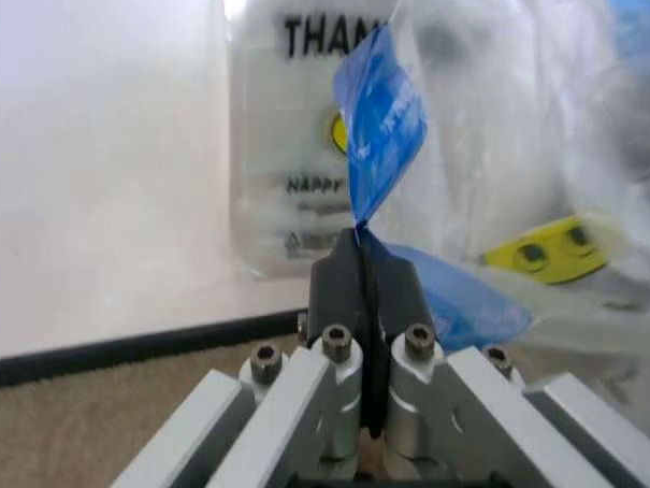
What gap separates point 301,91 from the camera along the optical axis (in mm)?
385

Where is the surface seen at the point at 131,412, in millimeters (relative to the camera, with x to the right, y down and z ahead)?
(-309, 201, 551)

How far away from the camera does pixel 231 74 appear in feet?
1.129

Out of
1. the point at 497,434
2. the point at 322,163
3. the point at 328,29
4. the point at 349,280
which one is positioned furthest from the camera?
the point at 322,163

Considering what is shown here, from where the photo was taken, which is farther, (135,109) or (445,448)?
(135,109)

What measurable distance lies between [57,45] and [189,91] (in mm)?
117

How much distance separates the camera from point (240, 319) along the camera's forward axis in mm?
623

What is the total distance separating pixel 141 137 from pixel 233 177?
106mm

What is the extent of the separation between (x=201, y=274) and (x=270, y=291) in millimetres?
119

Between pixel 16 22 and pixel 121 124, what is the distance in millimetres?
100

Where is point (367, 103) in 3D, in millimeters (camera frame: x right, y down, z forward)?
(18, -44, 146)

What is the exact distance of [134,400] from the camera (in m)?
0.563

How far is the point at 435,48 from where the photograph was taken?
1.230 ft

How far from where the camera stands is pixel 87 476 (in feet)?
1.617

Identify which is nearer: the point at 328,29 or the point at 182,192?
the point at 328,29

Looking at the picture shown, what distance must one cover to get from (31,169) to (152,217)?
0.126 m

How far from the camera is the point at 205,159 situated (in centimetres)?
43.0

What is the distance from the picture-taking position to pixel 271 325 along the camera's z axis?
0.656m

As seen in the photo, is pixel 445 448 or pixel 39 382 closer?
pixel 445 448

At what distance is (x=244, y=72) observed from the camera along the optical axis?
1.140ft

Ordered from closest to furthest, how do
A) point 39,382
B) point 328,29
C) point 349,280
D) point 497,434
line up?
point 497,434, point 349,280, point 328,29, point 39,382

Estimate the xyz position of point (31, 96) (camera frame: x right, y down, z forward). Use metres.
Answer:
(-0.284, -0.107, 0.337)

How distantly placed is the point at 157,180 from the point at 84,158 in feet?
0.247
